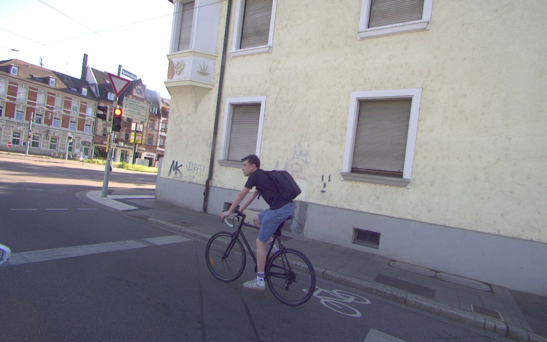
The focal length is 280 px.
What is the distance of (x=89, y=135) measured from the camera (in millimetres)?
53767

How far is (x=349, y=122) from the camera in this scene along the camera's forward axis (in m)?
6.80

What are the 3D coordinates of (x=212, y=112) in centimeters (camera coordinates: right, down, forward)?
(-203, -208, 920)

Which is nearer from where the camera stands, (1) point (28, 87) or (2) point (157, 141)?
(1) point (28, 87)

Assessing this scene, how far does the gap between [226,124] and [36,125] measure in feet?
177

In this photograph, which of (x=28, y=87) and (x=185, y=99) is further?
(x=28, y=87)

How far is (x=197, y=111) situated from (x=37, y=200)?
17.3 feet

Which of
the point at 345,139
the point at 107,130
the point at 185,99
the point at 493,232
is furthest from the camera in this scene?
the point at 107,130

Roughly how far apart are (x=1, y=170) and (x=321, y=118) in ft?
55.8

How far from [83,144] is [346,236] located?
6079cm

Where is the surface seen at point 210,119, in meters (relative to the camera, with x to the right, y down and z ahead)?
(-2.13, -1.87, 9.25)

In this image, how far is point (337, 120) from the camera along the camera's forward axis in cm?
696

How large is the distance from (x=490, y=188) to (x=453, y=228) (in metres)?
0.98

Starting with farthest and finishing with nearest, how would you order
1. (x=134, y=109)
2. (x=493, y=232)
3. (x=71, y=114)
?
1. (x=71, y=114)
2. (x=134, y=109)
3. (x=493, y=232)

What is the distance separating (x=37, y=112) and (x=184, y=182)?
53.3 metres

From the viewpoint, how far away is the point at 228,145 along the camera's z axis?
8914 millimetres

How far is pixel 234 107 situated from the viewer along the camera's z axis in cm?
896

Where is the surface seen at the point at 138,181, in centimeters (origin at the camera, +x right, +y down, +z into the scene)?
(-942, 21, 1942)

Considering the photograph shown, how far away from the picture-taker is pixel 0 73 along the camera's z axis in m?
42.4

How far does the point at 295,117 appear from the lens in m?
7.54

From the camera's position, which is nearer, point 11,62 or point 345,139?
point 345,139

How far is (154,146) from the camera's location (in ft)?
216

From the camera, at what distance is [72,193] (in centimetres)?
1032
